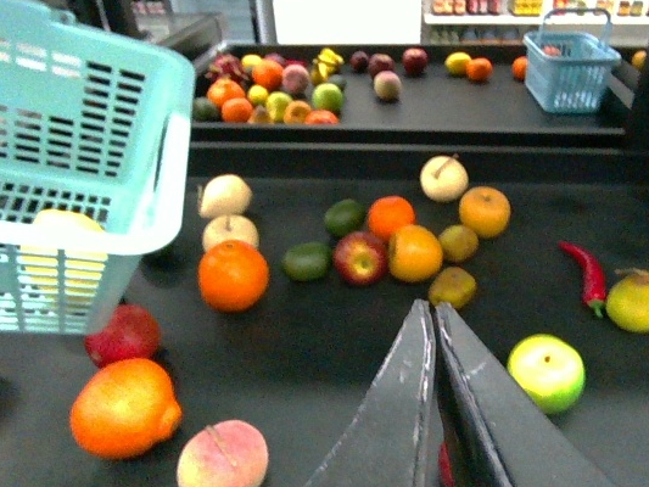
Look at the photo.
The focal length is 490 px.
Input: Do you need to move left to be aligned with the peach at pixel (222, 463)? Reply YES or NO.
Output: YES
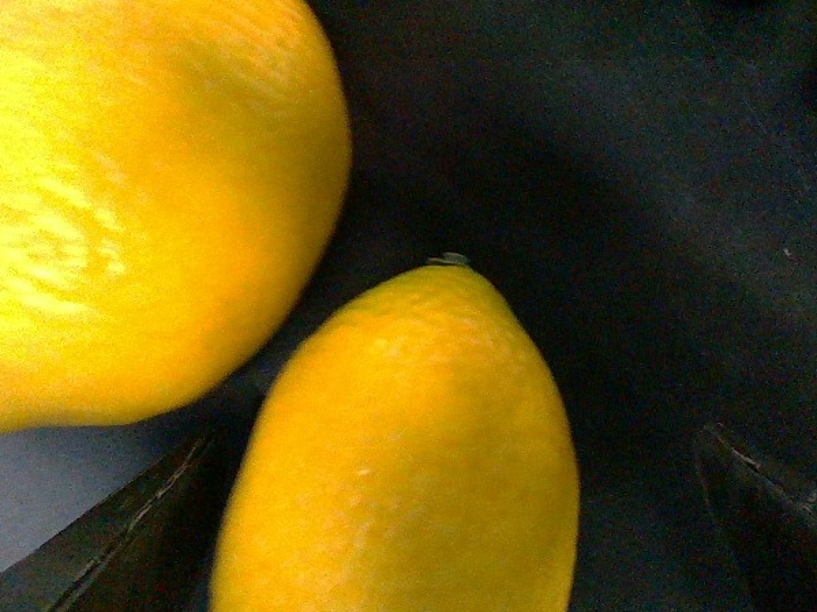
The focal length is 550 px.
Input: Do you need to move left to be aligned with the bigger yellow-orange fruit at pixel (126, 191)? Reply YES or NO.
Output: YES
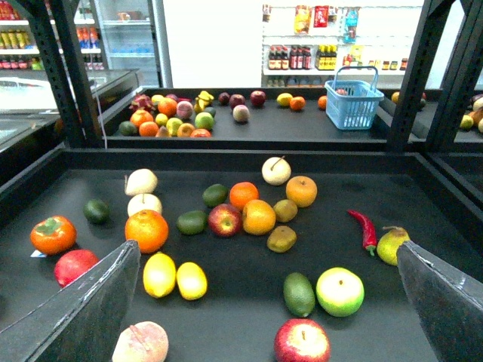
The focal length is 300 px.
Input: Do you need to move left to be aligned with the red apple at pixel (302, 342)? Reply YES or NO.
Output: NO
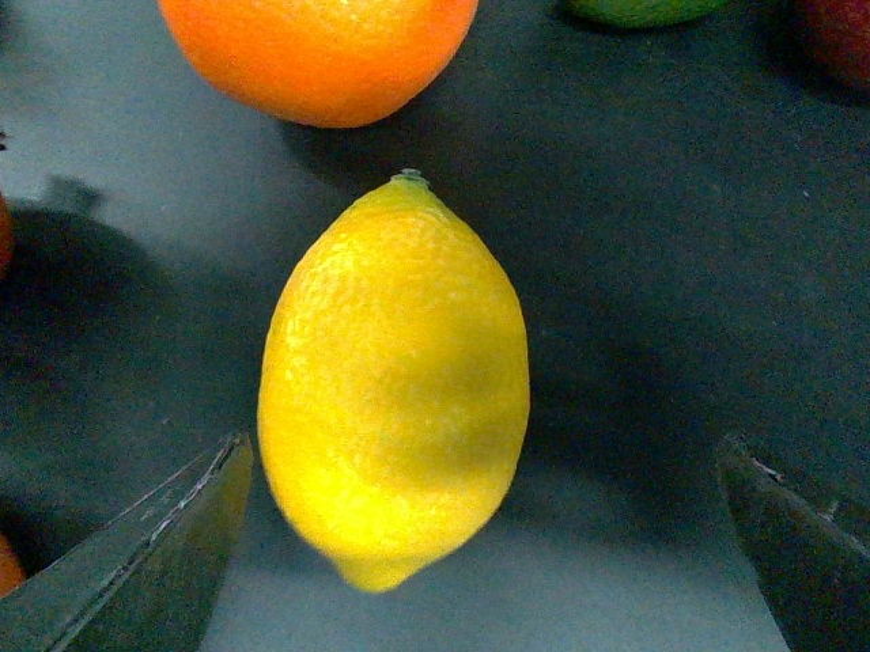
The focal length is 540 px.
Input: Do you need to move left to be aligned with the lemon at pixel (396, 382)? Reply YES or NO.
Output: YES
